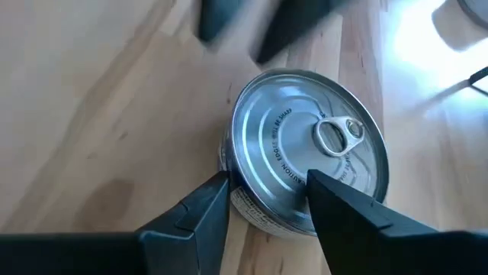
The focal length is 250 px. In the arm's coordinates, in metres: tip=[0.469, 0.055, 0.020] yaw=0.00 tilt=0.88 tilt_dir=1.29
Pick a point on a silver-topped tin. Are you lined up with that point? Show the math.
Silver-topped tin: pixel (309, 156)
Where the gripper would land, going straight down: (272, 180)
Error right in the picture ~ 0.015 m
Error up in the picture ~ 0.011 m
Picture right, in the arm's axes = (cos(yaw), sin(yaw)) = (cos(0.00), sin(0.00)) = (1.000, 0.000)
Picture up, in the arm's axes = (-sin(yaw), cos(yaw)) = (0.000, 1.000)
Move = error right * picture right + error up * picture up = 0.015 * (1.000, 0.000) + 0.011 * (0.000, 1.000) = (0.015, 0.011) m
Goal = tip + move = (0.469, 0.055) + (0.015, 0.011) = (0.484, 0.066) m
Distance to move = sqrt(0.015**2 + 0.011**2) = 0.019 m
Lined up (within 0.02 m)? 0.019 < 0.02, so yes
